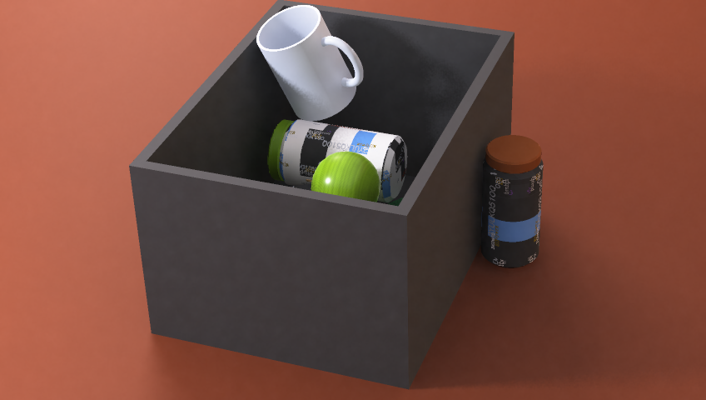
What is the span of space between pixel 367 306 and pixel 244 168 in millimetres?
343

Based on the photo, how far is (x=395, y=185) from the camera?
69.05 inches

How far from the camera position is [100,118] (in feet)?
6.696

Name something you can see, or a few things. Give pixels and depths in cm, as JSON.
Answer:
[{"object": "jar", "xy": [511, 201], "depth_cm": 166.9}]

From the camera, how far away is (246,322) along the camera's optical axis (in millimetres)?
1587

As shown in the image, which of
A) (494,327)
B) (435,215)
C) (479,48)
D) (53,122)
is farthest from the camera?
(53,122)

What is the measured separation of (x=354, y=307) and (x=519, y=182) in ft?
0.857

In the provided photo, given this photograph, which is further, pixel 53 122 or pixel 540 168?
pixel 53 122

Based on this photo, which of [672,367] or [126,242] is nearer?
[672,367]

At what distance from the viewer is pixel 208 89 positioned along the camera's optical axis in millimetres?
1652

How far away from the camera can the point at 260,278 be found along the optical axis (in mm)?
1546

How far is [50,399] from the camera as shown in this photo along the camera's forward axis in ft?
5.117

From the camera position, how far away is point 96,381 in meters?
1.582

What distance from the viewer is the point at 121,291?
1.713 meters

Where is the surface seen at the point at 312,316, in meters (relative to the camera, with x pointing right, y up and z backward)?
(-0.042, -0.121, -1.548)

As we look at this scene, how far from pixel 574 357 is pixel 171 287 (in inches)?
17.22

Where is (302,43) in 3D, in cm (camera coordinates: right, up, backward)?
(-5.8, 17.9, -170.3)

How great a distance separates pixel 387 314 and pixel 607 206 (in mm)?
435
